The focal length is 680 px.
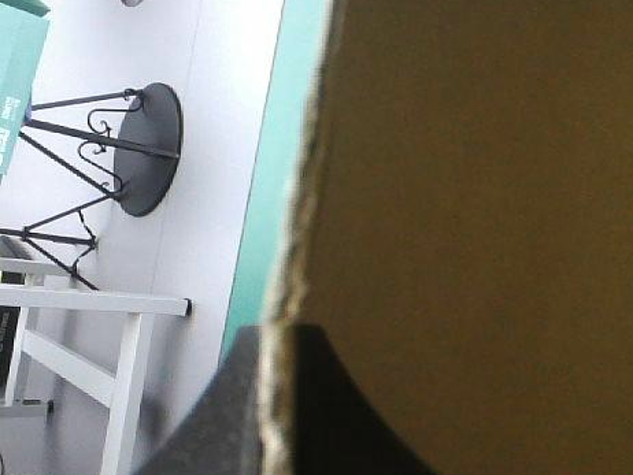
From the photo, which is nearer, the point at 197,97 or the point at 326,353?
the point at 326,353

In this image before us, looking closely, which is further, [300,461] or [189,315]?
[189,315]

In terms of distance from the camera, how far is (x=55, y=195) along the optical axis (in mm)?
3049

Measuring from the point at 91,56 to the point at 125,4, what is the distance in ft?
1.16

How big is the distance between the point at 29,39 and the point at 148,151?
0.57 meters

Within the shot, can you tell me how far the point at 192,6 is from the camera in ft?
7.64

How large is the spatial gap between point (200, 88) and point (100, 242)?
2.752 feet

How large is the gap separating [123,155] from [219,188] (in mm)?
694

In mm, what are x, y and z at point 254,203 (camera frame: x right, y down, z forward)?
(-47, -26, 510)

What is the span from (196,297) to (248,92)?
0.65 m

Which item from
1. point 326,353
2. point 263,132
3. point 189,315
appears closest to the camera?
point 326,353

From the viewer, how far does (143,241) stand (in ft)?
7.88

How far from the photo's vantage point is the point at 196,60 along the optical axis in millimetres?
2257

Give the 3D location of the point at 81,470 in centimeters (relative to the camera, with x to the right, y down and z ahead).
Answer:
(-87.4, 86.5, 254.9)

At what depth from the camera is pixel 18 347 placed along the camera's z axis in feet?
9.96

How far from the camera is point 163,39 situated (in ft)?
8.09

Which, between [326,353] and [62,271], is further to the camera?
[62,271]

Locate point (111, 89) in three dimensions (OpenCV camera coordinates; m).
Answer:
(-0.858, -0.621, 2.774)

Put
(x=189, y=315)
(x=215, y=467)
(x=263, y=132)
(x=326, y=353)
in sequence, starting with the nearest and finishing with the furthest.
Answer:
(x=215, y=467)
(x=326, y=353)
(x=263, y=132)
(x=189, y=315)

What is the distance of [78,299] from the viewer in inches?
77.69

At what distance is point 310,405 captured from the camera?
9.0cm

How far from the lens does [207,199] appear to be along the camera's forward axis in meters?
2.11

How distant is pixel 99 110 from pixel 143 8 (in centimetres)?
46.5
